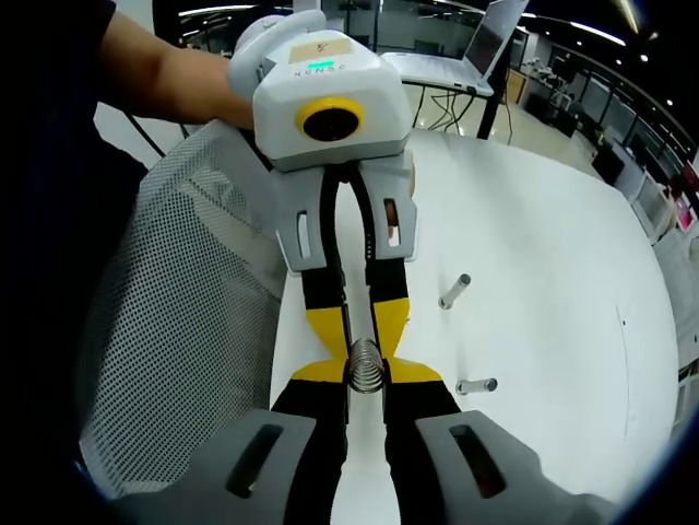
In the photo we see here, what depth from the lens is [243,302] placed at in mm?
233

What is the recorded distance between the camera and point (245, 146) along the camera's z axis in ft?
0.731

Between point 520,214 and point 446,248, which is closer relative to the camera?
point 446,248

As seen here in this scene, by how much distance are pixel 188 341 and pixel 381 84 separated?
229 mm

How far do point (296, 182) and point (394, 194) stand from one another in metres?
0.055

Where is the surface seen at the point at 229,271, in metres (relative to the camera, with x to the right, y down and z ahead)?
(-0.139, 0.013, 0.223)

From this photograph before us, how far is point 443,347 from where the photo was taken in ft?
0.702

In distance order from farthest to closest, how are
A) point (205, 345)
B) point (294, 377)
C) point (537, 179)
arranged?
1. point (537, 179)
2. point (205, 345)
3. point (294, 377)

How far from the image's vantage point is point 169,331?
0.460ft

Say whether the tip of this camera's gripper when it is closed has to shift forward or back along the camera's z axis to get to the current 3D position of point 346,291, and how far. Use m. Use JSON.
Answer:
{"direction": "forward", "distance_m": 0.123}

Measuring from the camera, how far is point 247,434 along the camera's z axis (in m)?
0.045

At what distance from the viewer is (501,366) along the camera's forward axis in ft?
0.645

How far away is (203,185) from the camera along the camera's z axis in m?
0.187

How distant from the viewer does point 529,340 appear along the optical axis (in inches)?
8.24

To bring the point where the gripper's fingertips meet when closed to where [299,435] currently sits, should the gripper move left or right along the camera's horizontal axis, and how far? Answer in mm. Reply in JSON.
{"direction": "left", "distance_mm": 20}

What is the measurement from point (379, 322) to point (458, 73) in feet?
1.516

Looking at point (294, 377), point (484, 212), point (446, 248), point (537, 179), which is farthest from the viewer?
point (537, 179)

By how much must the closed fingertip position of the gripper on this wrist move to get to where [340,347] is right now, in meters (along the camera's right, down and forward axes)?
(-0.015, -0.011, 0.002)

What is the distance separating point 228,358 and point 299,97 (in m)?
0.233

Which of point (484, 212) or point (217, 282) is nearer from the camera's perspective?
point (217, 282)

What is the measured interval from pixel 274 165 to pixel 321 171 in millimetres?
26

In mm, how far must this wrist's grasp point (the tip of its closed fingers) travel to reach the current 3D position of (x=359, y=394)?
91

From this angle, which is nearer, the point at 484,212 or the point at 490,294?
the point at 490,294

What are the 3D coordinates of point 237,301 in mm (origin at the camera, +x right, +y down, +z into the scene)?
(-132, 45, 226)

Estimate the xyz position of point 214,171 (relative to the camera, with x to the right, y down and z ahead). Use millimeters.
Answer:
(-152, -94, 198)

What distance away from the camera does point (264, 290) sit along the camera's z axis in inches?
10.63

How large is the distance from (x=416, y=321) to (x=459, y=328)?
49 millimetres
